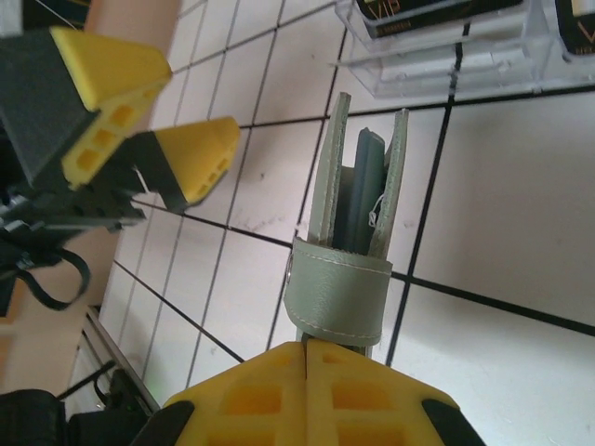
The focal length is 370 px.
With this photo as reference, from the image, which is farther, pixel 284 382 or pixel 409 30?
pixel 409 30

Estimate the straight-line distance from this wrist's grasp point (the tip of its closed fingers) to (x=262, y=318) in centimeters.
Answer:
20.0

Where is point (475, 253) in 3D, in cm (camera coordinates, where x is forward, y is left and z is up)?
(17.8, -8.7, -1.3)

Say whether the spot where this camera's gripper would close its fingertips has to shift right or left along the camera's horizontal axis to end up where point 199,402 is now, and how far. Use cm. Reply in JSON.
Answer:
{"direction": "left", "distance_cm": 1.9}

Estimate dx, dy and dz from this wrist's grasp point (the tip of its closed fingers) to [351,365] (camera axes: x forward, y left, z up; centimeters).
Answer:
(-1.7, -0.9, 0.6)

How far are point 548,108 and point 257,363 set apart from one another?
0.173 m

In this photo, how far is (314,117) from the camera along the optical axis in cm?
28.7

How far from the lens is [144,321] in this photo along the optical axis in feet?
1.480

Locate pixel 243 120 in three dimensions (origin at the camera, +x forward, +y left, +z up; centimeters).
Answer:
(36.8, 5.4, 10.7)

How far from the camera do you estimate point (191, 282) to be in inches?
15.03

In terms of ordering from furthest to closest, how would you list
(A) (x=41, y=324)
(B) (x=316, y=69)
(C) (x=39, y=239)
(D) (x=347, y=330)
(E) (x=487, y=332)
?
(A) (x=41, y=324), (B) (x=316, y=69), (C) (x=39, y=239), (E) (x=487, y=332), (D) (x=347, y=330)

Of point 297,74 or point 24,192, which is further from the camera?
point 297,74

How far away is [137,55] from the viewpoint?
14.6 cm

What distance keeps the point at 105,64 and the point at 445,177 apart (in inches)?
6.59

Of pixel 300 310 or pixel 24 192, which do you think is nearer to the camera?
pixel 300 310

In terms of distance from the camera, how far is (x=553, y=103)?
165 mm

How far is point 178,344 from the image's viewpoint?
0.378 meters

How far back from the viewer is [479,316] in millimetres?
171

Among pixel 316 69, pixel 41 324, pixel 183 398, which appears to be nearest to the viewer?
pixel 183 398

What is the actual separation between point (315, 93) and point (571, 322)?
227 mm

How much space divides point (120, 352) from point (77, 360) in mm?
204

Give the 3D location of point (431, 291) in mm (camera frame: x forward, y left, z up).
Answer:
(190, -70, -33)

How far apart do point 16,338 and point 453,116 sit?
696 millimetres

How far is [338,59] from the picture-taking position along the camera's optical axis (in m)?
0.279

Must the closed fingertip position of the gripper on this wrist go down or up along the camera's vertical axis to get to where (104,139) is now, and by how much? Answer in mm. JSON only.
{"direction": "up", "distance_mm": 70}

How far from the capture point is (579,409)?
0.139 meters

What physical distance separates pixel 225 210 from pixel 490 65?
250mm
